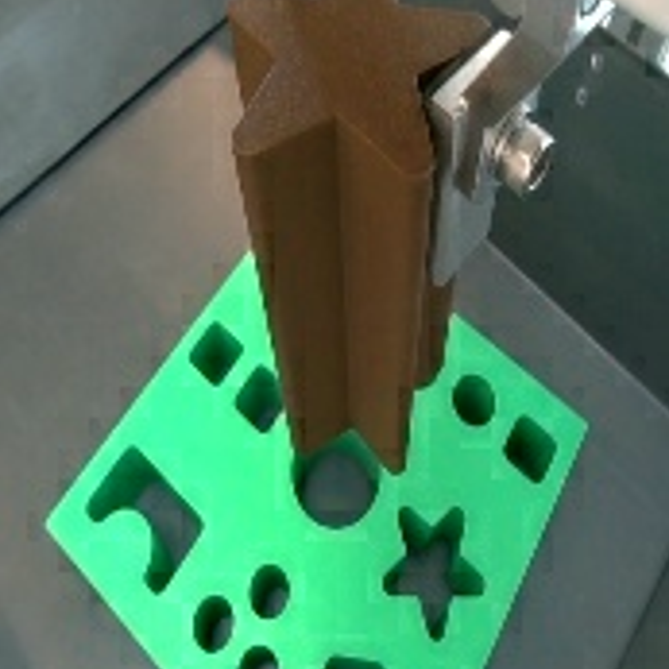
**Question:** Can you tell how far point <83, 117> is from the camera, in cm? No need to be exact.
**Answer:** Roughly 51 cm from the viewpoint.

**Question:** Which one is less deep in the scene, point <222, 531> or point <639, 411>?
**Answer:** Closer: point <222, 531>

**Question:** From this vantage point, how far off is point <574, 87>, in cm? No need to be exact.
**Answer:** Around 38 cm.

